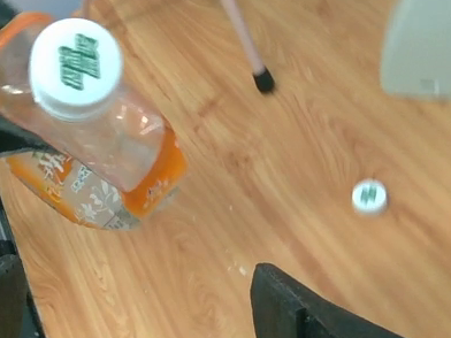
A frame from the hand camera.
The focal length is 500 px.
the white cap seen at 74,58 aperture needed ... 3 centimetres.
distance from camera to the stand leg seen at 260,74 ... 54 centimetres.
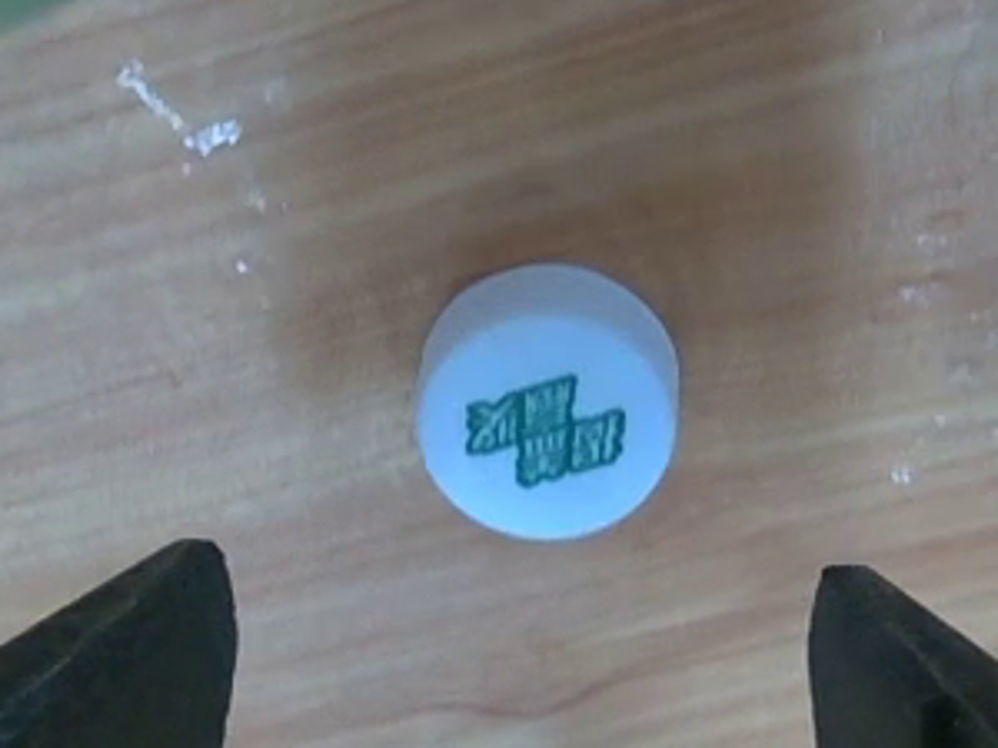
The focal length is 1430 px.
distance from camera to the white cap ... 16 centimetres.
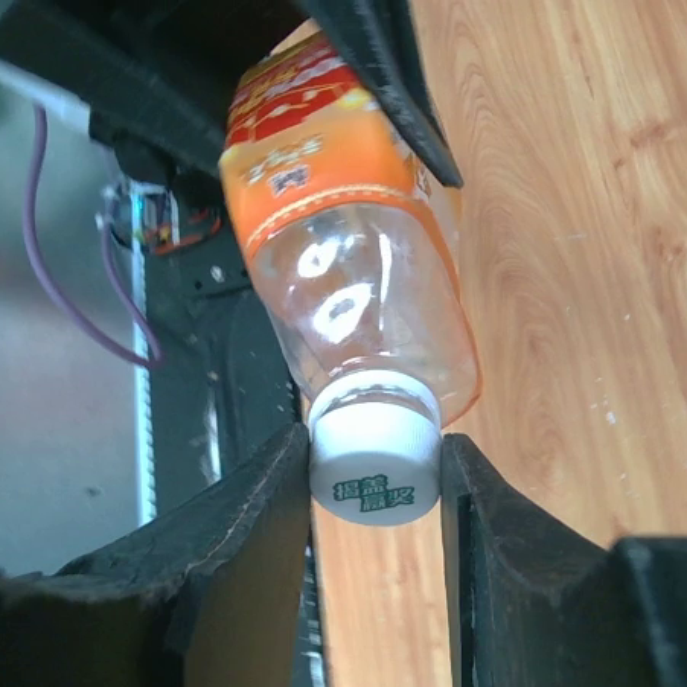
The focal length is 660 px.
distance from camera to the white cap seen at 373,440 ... 14 centimetres.
